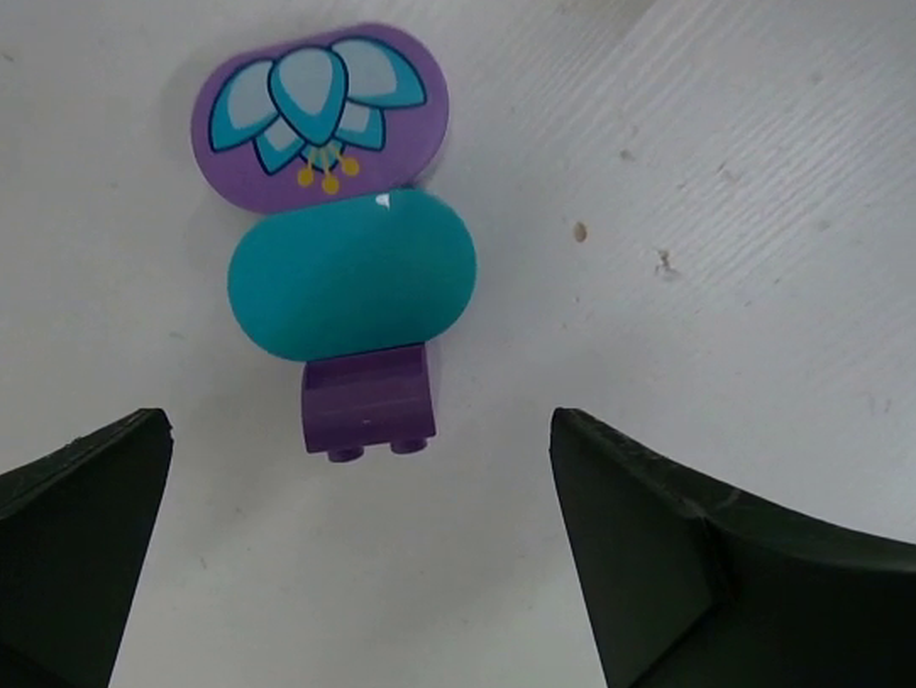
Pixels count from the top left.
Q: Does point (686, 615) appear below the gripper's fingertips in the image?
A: Yes.
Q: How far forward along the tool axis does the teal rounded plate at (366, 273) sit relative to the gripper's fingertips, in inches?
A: 1.4 in.
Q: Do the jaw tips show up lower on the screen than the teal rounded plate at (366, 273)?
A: Yes.
